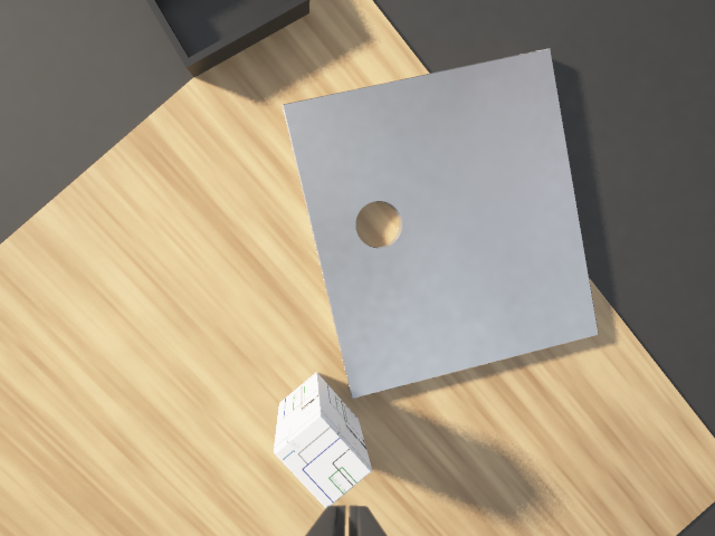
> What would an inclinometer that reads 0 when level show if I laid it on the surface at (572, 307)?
about 0 degrees
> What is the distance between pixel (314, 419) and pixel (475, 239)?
about 12.7 centimeters
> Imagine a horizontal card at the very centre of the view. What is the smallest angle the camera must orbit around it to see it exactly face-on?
about 9 degrees
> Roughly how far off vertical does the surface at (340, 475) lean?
about 90 degrees
